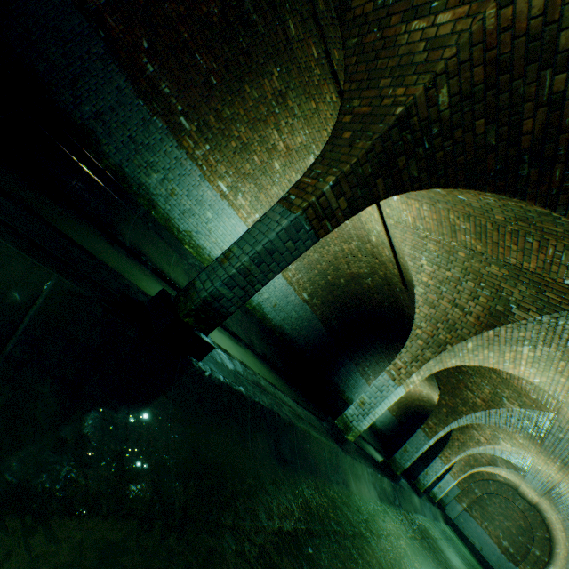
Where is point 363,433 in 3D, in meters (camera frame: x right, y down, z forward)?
(4.71, 8.92, 17.05)

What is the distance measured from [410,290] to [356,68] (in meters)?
6.73

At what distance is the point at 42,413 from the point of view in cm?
157

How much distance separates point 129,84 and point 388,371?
8081 mm

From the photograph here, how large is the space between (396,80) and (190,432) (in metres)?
3.84

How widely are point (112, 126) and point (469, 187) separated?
257 inches

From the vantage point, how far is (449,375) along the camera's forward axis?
9703 mm

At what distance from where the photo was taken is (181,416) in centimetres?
253

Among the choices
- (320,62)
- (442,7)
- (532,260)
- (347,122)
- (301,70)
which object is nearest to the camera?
(442,7)

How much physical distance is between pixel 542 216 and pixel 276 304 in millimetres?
7693

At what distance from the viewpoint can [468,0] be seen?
2256mm

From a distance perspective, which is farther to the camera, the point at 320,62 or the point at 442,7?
the point at 320,62

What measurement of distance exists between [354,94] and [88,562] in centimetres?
433

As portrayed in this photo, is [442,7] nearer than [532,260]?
Yes

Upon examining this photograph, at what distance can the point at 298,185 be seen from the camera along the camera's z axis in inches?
127

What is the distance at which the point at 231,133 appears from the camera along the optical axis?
675 centimetres

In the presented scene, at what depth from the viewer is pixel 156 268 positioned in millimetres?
6074

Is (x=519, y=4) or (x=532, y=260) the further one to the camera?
(x=532, y=260)

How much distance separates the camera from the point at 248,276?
3.01 m

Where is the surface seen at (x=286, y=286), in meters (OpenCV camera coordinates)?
(0.08, 0.08, 10.02)

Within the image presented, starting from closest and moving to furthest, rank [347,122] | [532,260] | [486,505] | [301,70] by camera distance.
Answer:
[347,122]
[532,260]
[301,70]
[486,505]

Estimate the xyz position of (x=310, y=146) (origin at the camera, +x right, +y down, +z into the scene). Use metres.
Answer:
(0.62, -3.28, 6.75)

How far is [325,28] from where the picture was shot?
4.25 metres
